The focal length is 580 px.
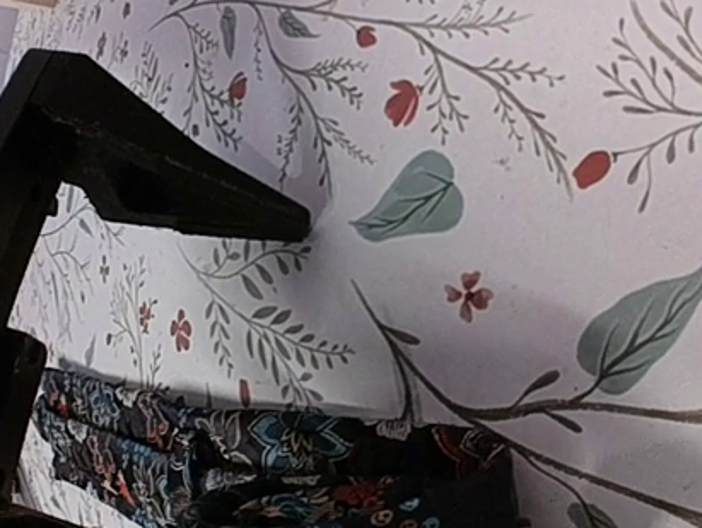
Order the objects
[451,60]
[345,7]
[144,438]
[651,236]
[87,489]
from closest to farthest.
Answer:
[651,236]
[451,60]
[345,7]
[144,438]
[87,489]

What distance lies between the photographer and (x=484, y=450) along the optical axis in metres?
0.113

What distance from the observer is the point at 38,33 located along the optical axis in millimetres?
458

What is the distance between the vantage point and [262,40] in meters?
0.182

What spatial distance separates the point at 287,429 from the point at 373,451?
3.2cm

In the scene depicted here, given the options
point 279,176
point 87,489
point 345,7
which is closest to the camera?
point 345,7

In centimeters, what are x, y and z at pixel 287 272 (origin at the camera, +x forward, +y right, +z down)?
(16.8, -1.8, 0.2)

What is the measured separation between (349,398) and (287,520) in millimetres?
60

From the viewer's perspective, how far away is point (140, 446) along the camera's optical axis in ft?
0.750

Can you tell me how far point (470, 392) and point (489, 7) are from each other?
0.277ft

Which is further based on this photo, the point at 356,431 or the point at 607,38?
the point at 356,431

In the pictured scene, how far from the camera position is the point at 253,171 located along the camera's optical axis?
0.600ft

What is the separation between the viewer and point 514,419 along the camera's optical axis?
0.372 ft

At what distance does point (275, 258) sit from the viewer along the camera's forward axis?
173 mm

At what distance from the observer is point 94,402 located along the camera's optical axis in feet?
0.922

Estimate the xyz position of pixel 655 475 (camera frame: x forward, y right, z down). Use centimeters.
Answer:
(9.1, 5.5, 3.8)

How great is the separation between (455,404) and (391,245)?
0.040 metres

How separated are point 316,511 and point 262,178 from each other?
0.114 meters

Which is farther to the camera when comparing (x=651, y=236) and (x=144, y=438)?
(x=144, y=438)

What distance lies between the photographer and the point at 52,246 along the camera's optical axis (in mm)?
368

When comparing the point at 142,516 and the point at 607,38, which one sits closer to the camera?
the point at 607,38

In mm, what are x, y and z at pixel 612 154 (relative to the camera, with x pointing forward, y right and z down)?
(99, 48, -20)

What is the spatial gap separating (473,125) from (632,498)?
3.25 inches
